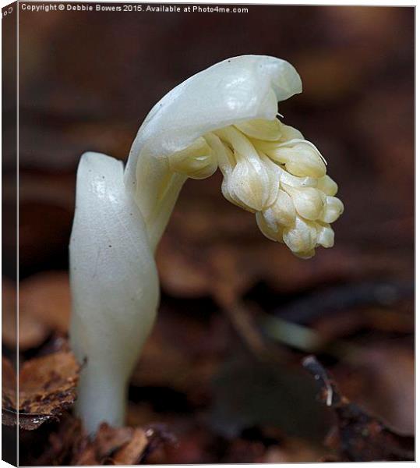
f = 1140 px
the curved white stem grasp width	0.5 inches
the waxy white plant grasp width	1.4 inches
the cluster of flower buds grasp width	0.5 inches
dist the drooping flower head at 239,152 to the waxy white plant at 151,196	0.7 inches
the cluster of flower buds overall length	0.9 inches
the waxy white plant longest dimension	2.3 inches
